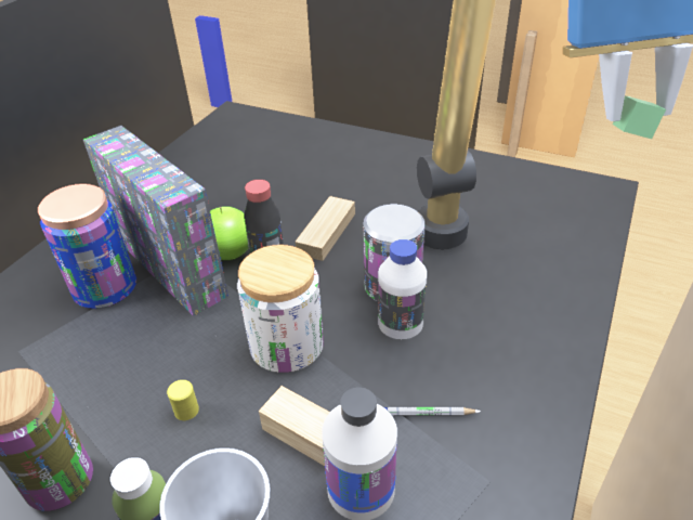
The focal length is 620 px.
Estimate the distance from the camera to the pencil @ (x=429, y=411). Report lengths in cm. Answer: 66
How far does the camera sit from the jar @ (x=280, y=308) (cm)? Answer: 64
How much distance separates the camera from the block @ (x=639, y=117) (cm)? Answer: 44
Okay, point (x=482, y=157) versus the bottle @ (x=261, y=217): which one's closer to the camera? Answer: bottle @ (x=261, y=217)
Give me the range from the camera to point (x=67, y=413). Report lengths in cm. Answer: 68
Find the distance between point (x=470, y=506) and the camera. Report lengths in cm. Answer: 58
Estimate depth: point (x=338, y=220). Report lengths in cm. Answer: 89
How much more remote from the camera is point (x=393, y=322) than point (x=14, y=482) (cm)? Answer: 17
